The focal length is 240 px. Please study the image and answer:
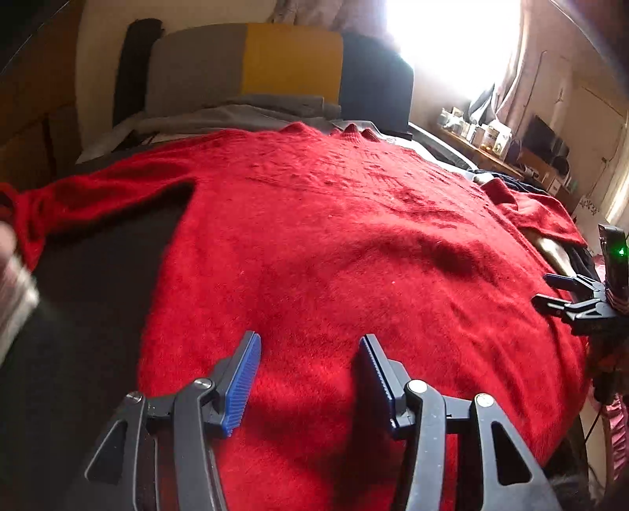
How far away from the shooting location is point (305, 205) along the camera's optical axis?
0.186 meters

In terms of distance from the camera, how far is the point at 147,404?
6.1 cm

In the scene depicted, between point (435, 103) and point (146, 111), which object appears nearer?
point (146, 111)

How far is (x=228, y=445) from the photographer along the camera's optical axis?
0.081 meters

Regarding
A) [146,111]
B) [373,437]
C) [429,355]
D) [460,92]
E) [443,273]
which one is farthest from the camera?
[460,92]

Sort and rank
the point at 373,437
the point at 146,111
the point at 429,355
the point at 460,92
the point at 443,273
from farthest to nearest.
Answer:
the point at 460,92 > the point at 146,111 > the point at 443,273 > the point at 429,355 > the point at 373,437

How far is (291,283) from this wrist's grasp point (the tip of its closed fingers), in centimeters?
3.1

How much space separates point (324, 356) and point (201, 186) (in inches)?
7.13

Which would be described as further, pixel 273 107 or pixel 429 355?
pixel 273 107

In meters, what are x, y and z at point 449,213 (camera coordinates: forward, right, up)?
(0.213, 0.142, 0.060)

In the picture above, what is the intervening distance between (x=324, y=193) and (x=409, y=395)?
0.171 meters

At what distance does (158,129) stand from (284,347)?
2.646 ft

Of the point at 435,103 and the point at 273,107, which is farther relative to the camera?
the point at 435,103

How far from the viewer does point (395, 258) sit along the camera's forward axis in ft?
0.511

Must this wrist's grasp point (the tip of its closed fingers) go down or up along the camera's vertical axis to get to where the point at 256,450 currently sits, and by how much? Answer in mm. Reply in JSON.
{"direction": "down", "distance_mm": 42}

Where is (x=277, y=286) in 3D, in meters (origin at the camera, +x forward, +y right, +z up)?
(0.134, -0.018, -0.008)

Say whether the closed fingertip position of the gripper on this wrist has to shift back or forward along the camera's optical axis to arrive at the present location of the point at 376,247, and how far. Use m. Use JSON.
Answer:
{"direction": "forward", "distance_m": 0.027}

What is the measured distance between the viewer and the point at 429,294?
0.140 m

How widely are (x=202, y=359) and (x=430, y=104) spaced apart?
163.7cm

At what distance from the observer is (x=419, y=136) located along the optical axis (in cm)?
88.3

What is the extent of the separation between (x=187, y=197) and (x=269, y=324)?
0.162m

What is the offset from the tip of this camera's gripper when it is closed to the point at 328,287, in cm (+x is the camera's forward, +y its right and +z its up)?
(0.6, 1.0, 2.6)

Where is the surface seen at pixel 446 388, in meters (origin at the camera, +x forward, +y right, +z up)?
(0.103, 0.072, -0.061)

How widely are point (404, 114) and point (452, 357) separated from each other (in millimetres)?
1131

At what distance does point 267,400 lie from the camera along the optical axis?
0.094 metres

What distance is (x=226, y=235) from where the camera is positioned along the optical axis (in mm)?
157

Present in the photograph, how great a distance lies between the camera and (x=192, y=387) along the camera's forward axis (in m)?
0.070
